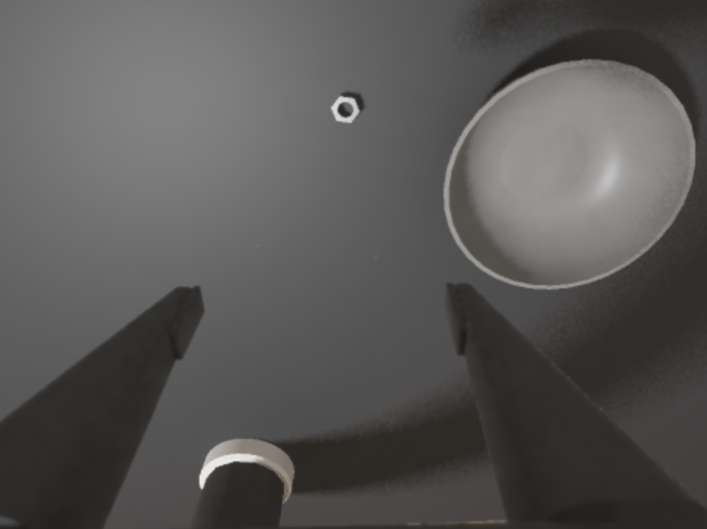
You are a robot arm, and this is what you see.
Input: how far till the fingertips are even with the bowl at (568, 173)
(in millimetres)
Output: 212 mm
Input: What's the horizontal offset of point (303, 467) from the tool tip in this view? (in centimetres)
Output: 4.9 cm left
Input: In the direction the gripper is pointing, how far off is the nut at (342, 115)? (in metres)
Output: 0.214 m
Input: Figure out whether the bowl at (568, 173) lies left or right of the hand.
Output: Right
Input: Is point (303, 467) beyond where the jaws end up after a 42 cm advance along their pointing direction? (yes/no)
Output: No
